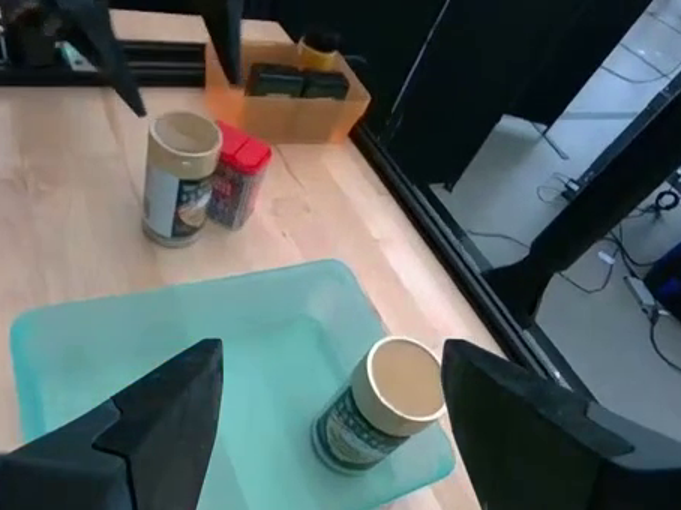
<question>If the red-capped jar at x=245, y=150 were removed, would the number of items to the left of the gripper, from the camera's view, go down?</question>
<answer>Yes</answer>
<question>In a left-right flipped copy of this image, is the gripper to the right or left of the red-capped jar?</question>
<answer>Left</answer>
